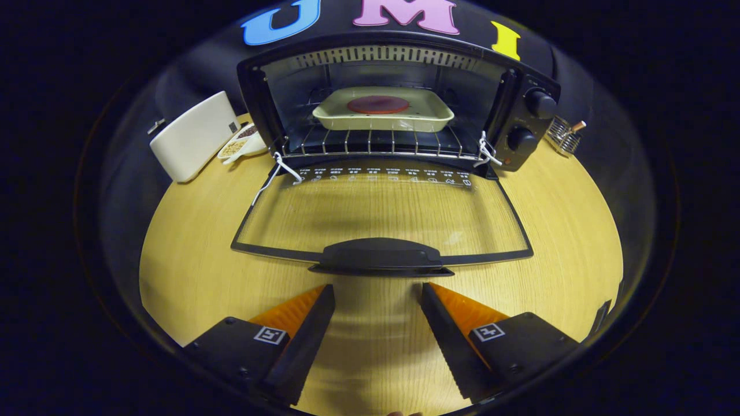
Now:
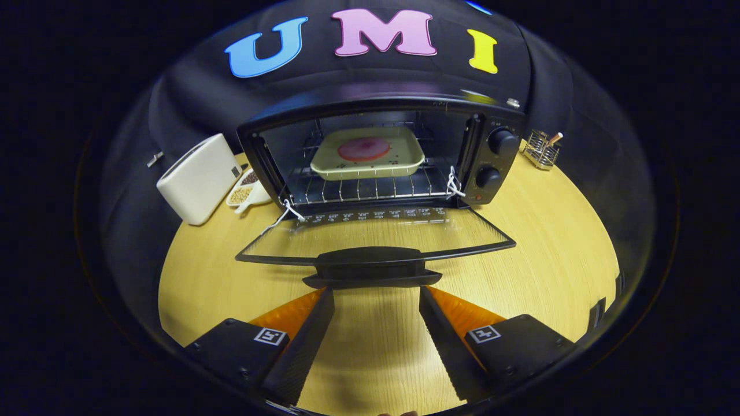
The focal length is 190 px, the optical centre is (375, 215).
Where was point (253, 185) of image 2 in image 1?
[249, 138]
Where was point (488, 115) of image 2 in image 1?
[525, 73]
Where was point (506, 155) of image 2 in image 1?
[543, 116]
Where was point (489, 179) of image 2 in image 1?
[523, 139]
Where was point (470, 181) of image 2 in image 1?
[501, 140]
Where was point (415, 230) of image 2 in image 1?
[436, 196]
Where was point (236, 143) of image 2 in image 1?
[239, 102]
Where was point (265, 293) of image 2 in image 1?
[242, 259]
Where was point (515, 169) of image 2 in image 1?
[538, 148]
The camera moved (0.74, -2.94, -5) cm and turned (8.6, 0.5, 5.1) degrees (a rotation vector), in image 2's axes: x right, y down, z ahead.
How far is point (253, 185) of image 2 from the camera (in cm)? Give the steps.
Same point in image 1: (249, 138)
Lens distortion: too large to triangulate
Estimated depth ≈ 34.0 cm
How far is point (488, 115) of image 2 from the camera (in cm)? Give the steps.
Same point in image 1: (525, 73)
Lens distortion: too large to triangulate
Estimated depth ≈ 14.7 cm
